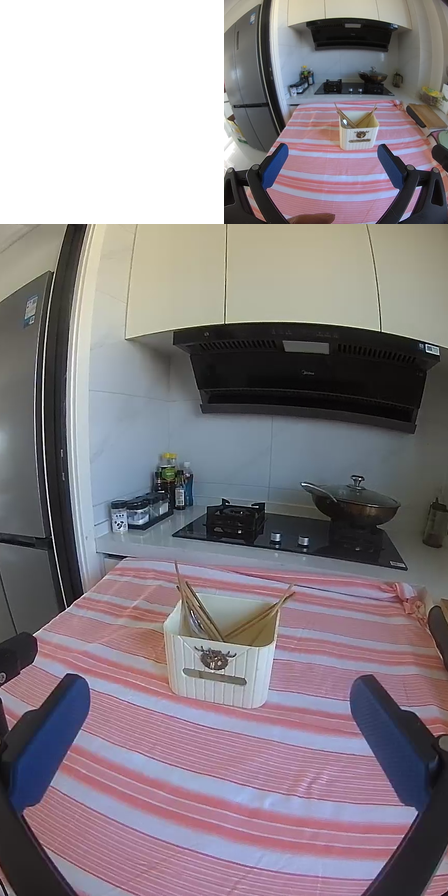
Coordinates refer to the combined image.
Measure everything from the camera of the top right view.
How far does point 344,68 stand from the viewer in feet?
4.191

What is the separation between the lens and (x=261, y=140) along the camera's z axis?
113.0 centimetres

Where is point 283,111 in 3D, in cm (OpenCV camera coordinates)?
(-47.4, -1.0, 87.1)

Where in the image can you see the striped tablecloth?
(326, 165)

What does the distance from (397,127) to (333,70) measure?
3.406 ft

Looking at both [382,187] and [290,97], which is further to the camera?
[290,97]

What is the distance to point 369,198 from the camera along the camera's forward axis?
251 mm

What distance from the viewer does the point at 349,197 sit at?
26.5 centimetres

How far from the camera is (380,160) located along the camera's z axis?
0.096m

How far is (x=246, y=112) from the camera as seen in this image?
935mm

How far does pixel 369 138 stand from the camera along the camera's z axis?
423 millimetres

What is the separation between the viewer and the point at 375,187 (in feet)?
0.933

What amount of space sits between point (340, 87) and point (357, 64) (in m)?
0.450

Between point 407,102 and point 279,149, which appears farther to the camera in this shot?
point 407,102

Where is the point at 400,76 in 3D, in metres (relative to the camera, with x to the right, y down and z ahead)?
(0.796, -0.435, 1.086)

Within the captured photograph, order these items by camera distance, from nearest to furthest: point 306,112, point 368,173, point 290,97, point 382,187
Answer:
point 382,187, point 368,173, point 306,112, point 290,97

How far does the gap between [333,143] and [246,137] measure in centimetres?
156.2

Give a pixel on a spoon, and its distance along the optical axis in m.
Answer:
(344, 122), 0.490 m

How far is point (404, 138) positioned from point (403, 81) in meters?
0.905

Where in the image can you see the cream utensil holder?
(359, 134)
